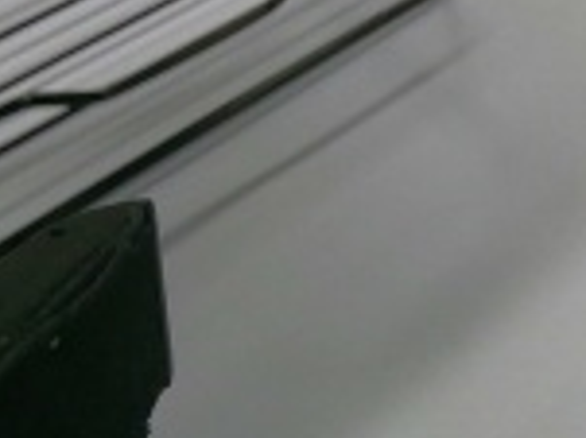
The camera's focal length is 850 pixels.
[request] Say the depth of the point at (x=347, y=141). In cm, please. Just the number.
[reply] 24.3
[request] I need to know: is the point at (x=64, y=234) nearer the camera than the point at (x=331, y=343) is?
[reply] Yes
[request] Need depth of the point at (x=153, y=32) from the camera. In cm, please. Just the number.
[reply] 27.9
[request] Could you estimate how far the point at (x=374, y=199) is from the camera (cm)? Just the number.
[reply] 23.0
